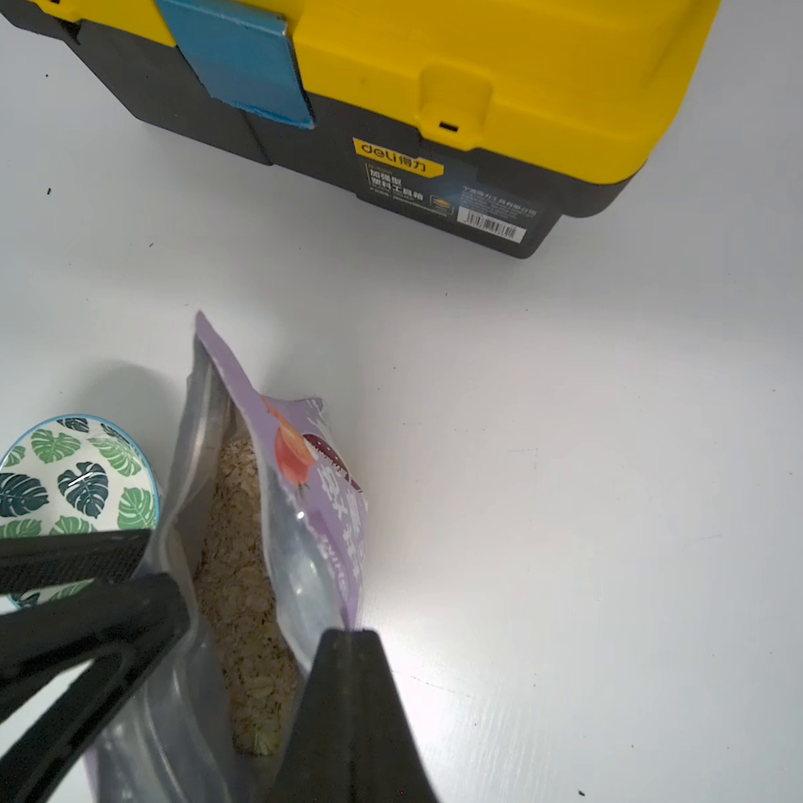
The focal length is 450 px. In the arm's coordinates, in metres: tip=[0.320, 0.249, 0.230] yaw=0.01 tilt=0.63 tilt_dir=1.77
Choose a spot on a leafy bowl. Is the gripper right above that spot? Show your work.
Leafy bowl: pixel (62, 479)
Spot straight below the gripper: (392, 527)
Offset right in the image ≈ -0.237 m
Offset up in the image ≈ 0.027 m
Image right, in the arm's axes = (cos(yaw), sin(yaw)) = (cos(0.01), sin(0.01)) = (1.000, 0.010)
Image up, in the arm's axes = (-sin(yaw), cos(yaw)) = (-0.010, 1.000)
Move = offset right × image right + offset up × image up = -0.237 × (1.000, 0.010) + 0.027 × (-0.010, 1.000) = (-0.237, 0.025) m
Goal = tip + move = (0.320, 0.249) + (-0.237, 0.025) = (0.083, 0.274) m
Length of the move = √((-0.237)² + 0.025²) = 0.238 m
Lined up (within 0.02 m)? 0.238 ≥ 0.02, so no
